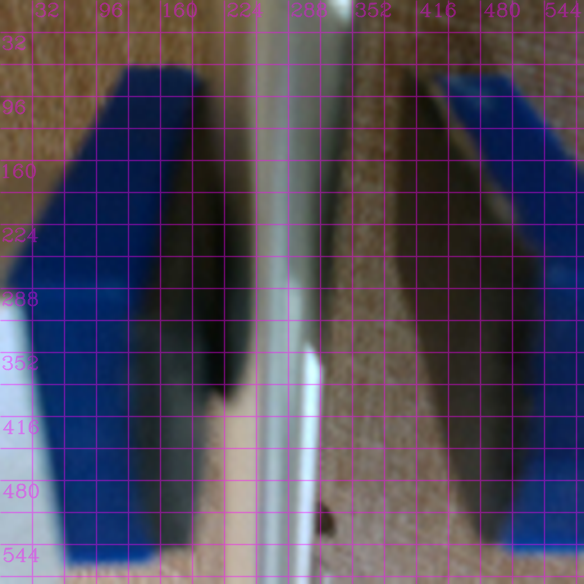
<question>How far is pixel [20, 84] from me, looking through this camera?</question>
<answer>I'd estimate 7.1 inches.</answer>
